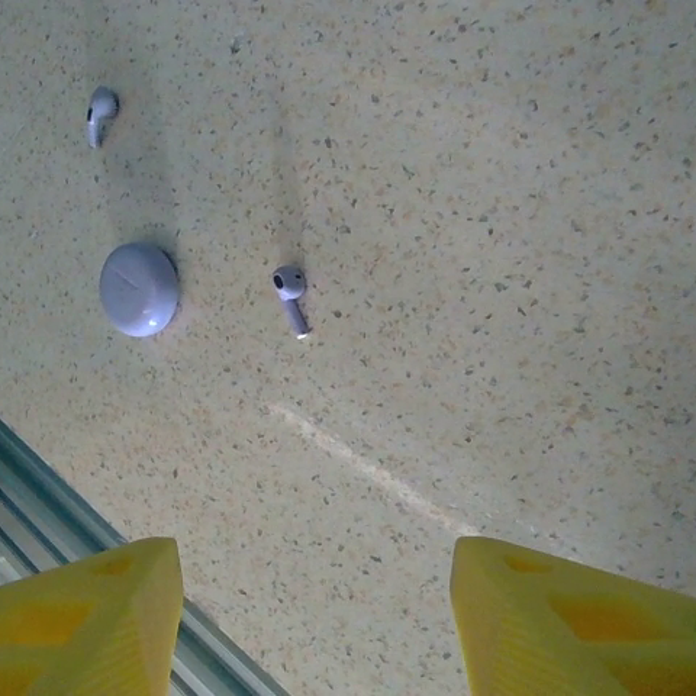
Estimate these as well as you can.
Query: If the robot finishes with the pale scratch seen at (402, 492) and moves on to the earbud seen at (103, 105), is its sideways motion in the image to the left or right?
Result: Left.
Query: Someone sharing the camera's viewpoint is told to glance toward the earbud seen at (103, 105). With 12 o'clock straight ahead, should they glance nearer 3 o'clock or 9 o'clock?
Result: 9 o'clock.
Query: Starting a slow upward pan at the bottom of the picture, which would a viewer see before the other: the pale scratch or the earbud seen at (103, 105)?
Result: The pale scratch.
